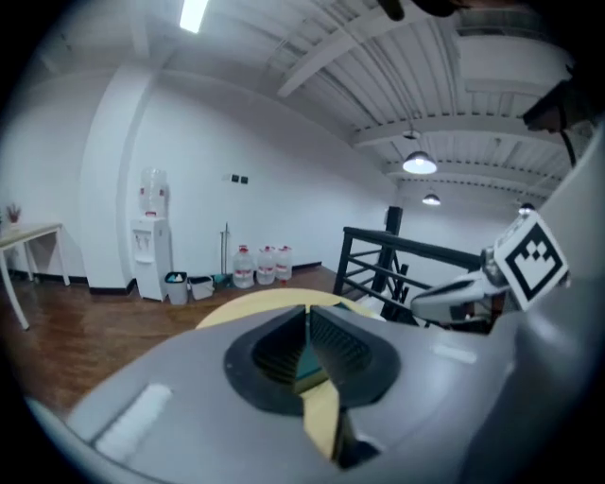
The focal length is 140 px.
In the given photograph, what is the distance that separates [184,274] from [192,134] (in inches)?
55.53

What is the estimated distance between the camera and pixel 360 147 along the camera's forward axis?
262.9cm

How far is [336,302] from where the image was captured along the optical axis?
515mm

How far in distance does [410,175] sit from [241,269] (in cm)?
559.3

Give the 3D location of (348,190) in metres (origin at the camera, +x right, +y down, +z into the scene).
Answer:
(0.890, -1.064, 2.714)

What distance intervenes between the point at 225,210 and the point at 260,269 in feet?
2.75

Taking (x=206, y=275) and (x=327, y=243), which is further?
(x=327, y=243)

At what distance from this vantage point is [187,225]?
48.99 inches

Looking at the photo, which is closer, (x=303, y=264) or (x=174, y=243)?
(x=174, y=243)

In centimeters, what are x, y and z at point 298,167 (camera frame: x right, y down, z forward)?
(-8.5, -107.7, 189.4)

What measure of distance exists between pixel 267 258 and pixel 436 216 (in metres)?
5.59

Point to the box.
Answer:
[304,364]

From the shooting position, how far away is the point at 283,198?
6.181 feet

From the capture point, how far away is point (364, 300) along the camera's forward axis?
1.47 meters

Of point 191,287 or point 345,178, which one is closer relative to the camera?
point 191,287

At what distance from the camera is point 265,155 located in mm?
1565

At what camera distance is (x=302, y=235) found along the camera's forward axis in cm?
225.1

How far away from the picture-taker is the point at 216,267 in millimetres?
1534
